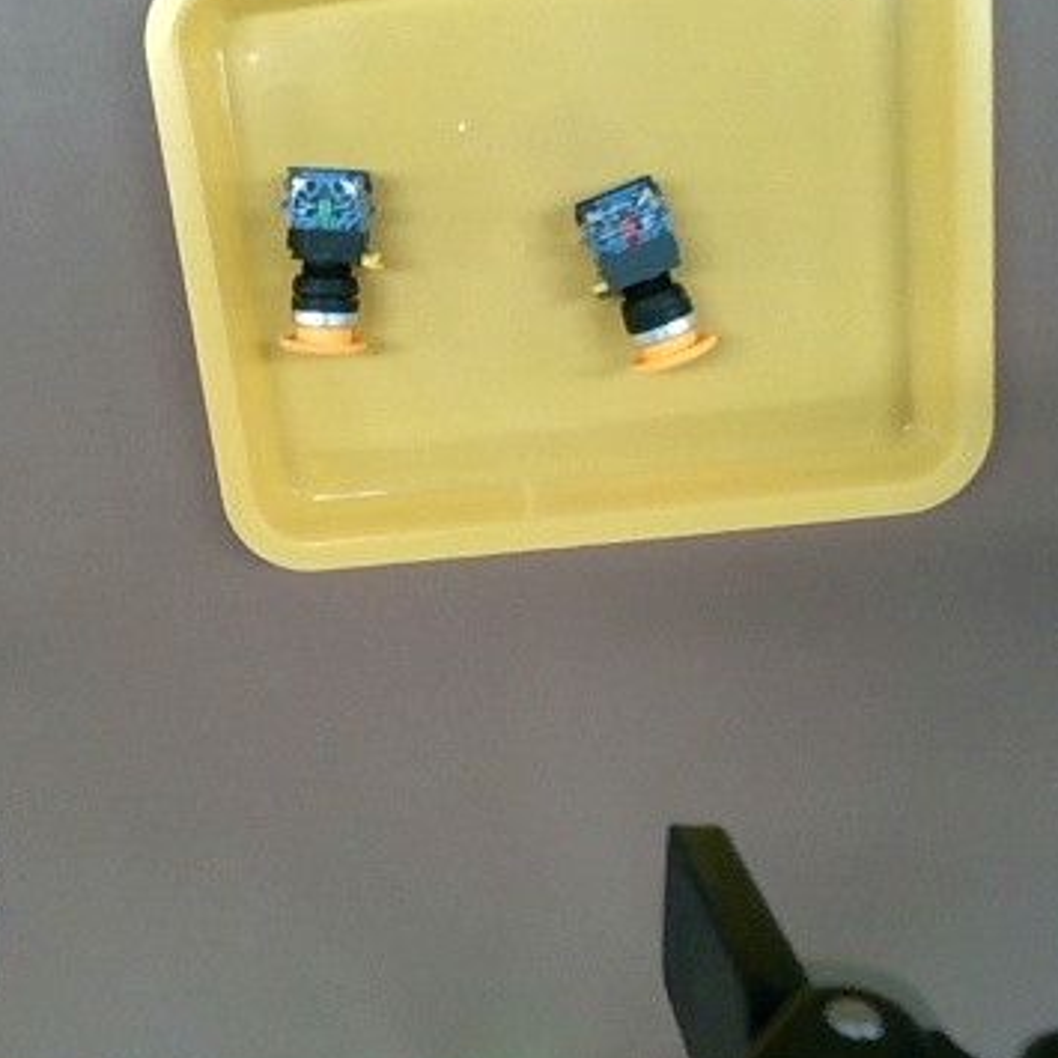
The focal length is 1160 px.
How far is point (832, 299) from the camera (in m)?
0.503
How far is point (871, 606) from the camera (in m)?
0.536
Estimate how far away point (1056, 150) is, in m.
0.480
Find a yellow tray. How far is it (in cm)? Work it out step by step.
Position in the image: (764, 40)
Edges: (187, 280), (990, 169)
Span in the image = sqrt((990 - 187)^2 + (280 - 169)^2) = 811 px
Actual span ≈ 33.5 cm
Distance from the camera = focal length * actual span / span in the image = 1160 * 33.5 / 811 = 47.9 cm
